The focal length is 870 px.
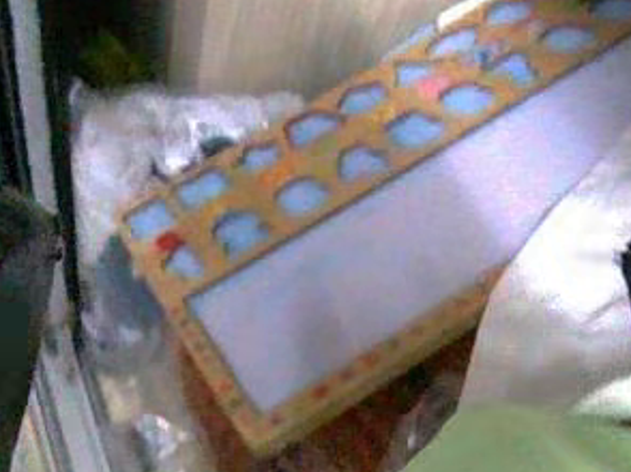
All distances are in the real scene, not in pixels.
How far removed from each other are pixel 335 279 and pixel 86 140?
178mm

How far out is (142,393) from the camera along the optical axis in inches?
21.76

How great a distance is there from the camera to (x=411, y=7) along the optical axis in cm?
53.5

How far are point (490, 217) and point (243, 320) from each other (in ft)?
0.399

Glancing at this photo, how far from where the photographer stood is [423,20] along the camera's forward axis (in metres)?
0.550

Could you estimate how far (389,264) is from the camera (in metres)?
0.400

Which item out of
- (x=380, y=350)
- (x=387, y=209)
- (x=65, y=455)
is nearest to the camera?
(x=380, y=350)

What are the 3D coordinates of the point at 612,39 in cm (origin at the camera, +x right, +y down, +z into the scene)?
(16.0, -10.6, 47.8)

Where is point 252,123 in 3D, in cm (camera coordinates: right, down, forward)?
(-3.8, -6.6, 51.6)

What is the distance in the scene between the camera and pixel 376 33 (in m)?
0.543

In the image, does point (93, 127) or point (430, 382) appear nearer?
point (430, 382)

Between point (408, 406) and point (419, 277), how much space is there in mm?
55

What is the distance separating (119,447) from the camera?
0.680 metres

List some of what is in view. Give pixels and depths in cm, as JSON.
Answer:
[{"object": "patterned board", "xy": [441, 224], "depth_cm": 41.0}]

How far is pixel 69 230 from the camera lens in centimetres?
55.5

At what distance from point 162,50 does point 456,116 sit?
0.231m

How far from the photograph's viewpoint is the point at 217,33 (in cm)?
49.1

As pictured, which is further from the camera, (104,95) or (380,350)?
(104,95)
